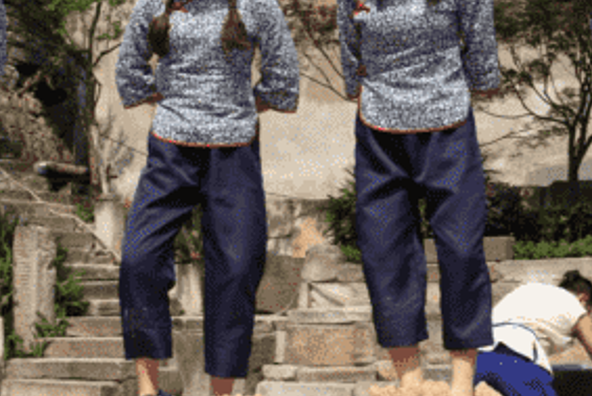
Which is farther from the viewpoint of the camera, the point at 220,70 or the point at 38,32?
the point at 38,32

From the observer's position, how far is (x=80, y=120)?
1672cm

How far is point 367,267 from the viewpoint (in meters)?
3.86

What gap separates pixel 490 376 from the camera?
4.08 metres

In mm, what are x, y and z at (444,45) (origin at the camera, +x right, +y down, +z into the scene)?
(514, -527, 3891)

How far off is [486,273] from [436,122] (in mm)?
537

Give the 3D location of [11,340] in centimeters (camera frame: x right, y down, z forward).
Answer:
(-261, 129, 1074)

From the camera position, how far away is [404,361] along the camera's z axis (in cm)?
382

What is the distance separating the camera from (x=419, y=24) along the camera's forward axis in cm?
386

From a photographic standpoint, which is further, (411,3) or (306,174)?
(306,174)

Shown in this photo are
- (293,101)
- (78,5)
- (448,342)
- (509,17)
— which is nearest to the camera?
(448,342)

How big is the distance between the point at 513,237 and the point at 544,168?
2339 mm

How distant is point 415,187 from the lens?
390 centimetres

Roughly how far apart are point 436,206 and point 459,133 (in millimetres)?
259

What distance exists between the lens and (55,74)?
1703cm

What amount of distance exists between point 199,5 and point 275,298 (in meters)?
7.24

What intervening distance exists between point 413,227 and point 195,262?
770 cm

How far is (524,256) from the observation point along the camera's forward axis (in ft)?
38.0

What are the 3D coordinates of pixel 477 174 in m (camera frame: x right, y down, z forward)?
(0.61, -0.08, 3.82)

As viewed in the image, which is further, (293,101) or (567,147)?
(567,147)

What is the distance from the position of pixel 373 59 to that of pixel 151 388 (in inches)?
54.0

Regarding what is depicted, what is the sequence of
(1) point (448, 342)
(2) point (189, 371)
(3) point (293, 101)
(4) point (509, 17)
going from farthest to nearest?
(4) point (509, 17) → (2) point (189, 371) → (3) point (293, 101) → (1) point (448, 342)

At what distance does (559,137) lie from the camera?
13.9 m
